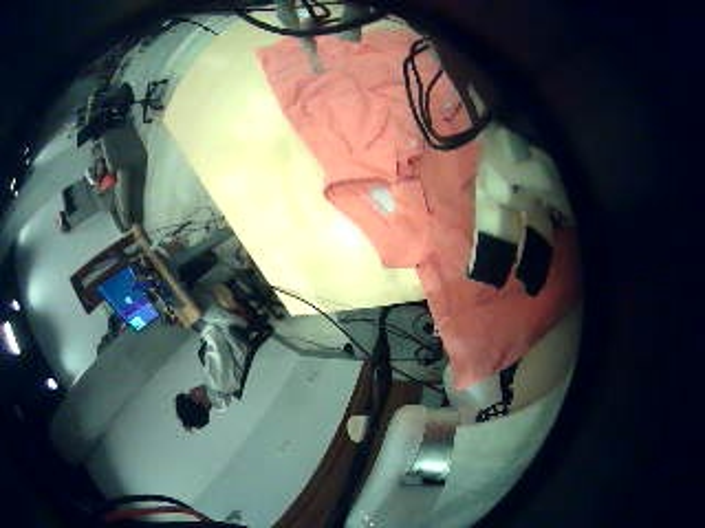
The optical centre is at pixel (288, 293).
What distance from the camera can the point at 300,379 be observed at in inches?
71.43

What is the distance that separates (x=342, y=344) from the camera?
1652mm

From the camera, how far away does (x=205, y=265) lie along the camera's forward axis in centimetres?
152.9

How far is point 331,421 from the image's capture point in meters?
1.205

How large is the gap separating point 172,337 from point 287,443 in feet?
6.426

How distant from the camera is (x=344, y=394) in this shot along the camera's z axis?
4.483 feet

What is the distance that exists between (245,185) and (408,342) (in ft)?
2.412

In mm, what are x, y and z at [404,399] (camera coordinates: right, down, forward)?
(915, 842, 977)

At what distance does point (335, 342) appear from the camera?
1685 millimetres

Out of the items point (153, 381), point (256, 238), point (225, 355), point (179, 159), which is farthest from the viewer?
point (153, 381)

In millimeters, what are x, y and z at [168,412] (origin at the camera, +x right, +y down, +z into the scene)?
(-1375, 1383, 1345)

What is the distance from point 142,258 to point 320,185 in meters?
1.540

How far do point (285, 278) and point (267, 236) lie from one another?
0.376ft

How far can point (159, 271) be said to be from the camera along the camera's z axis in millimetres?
899

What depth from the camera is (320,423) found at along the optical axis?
1237 millimetres

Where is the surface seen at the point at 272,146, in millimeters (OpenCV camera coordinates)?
(-28, -259, 227)

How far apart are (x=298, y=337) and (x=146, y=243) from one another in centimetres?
179.5

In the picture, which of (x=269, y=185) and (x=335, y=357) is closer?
(x=269, y=185)

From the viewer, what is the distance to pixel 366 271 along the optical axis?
29.2 cm

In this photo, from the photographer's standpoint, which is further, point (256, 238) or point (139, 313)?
point (139, 313)

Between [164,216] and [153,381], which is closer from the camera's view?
[153,381]

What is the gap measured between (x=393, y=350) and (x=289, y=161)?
2.437 feet

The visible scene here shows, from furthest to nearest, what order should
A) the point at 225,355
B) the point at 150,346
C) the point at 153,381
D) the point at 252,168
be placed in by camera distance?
1. the point at 150,346
2. the point at 153,381
3. the point at 225,355
4. the point at 252,168
